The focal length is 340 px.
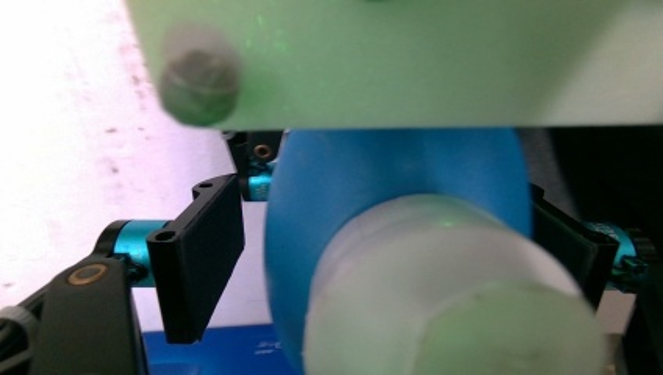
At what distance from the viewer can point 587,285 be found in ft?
0.24

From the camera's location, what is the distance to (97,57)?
0.25 meters

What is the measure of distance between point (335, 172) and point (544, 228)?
0.197 feet

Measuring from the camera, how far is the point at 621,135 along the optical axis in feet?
0.95

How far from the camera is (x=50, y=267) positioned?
0.958 feet

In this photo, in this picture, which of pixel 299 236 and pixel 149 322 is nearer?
pixel 299 236

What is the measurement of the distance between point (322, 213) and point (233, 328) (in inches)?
11.11

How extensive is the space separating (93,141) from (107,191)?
0.04m

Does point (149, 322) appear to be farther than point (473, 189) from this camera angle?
Yes

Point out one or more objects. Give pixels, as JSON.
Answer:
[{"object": "pale cap", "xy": [446, 288]}]

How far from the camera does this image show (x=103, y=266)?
0.07 meters

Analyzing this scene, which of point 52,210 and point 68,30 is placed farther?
point 52,210

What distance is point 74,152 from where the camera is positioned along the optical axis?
26.7 cm

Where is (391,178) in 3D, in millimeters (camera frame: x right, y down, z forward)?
(12, -2, 67)

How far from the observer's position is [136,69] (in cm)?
25.3

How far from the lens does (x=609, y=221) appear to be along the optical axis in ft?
1.10

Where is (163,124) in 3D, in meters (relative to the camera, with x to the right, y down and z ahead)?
(-0.131, -0.049, 0.264)

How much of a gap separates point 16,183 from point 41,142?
42 millimetres
